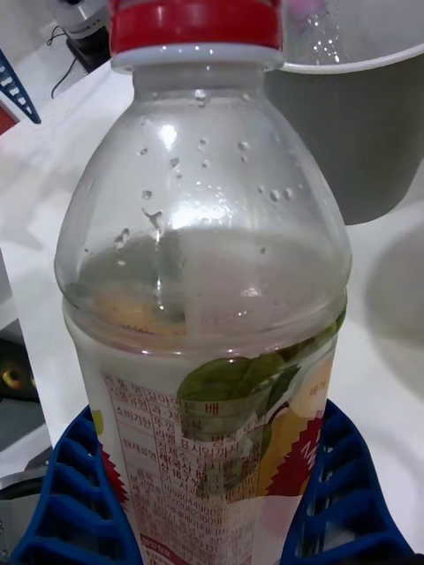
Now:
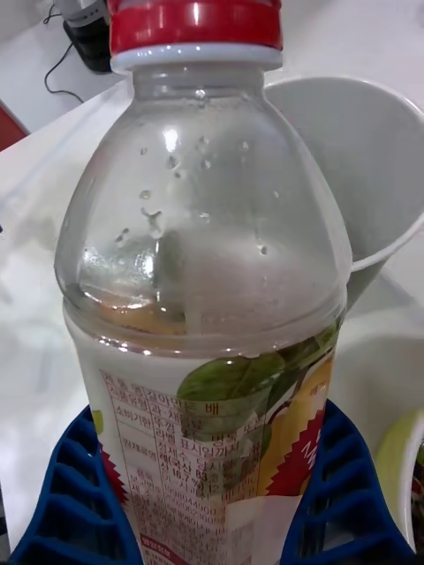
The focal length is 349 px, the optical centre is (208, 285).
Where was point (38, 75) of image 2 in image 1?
[44, 91]
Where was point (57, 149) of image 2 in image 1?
[77, 107]
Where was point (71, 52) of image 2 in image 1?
[75, 66]
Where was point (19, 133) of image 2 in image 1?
hidden
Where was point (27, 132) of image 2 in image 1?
hidden
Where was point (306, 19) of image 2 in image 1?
out of view
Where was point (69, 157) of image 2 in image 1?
[89, 111]
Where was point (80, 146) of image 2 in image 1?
[100, 100]
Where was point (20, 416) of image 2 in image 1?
[60, 348]
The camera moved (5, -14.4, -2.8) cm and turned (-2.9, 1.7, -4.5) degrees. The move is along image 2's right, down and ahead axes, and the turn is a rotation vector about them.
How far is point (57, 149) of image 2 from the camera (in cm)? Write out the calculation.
In image 1: (77, 107)
Lens distortion: small
Without the rotation = (77, 107) rotated by (2.9, -1.7, 4.5) degrees = (77, 71)
Shift in y = 71 − 149 = -78 px
Pixels from centre = 71 − 285 = -214 px
Depth = (focal length × move down − pixels from centre × move ahead) / shift = (349 × (-14.4) − (-214) × (-2.8)) / (-78) = (-5025.6 − 599.2) / (-78) = -5624.8 / (-78) = 72.1 cm
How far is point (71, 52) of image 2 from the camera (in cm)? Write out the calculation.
In image 1: (75, 66)
Lens distortion: too large to triangulate
Depth ≈ 233.3 cm
